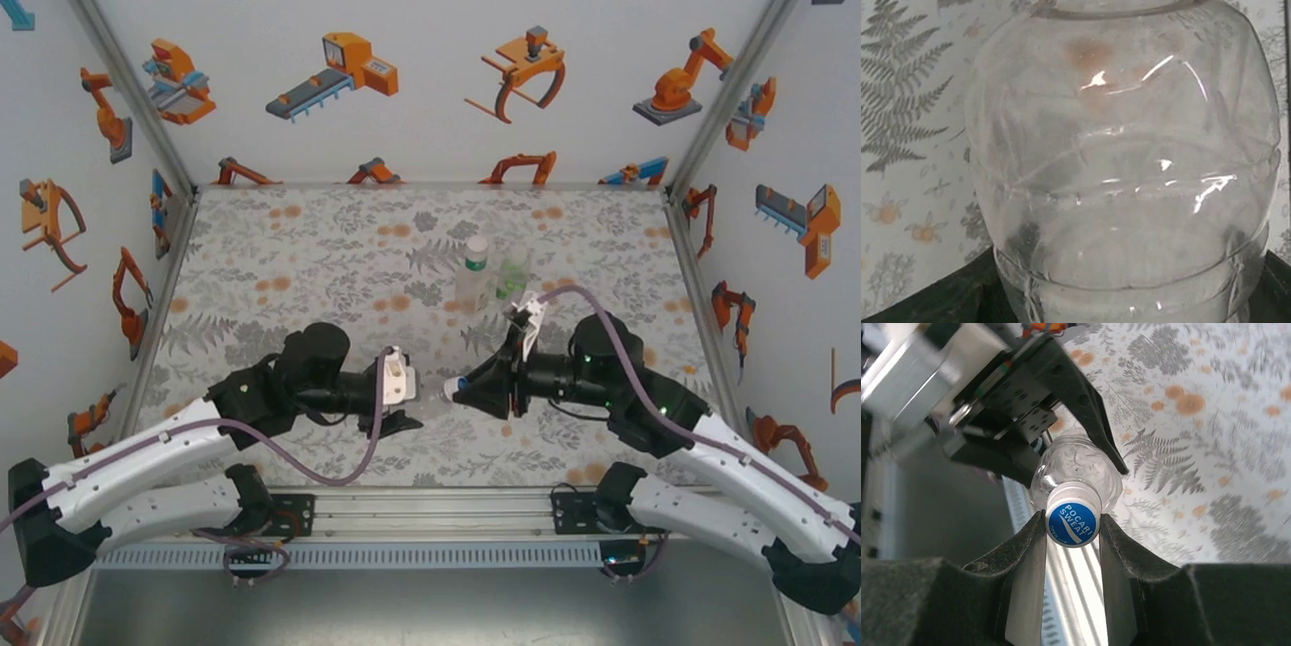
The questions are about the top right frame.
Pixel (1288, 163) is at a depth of 33.3 centimeters.
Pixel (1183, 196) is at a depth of 8.6 centimeters.
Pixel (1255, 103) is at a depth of 9.5 centimeters.
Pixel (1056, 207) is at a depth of 9.0 centimeters.
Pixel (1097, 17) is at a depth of 9.0 centimeters.
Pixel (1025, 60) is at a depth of 9.4 centimeters.
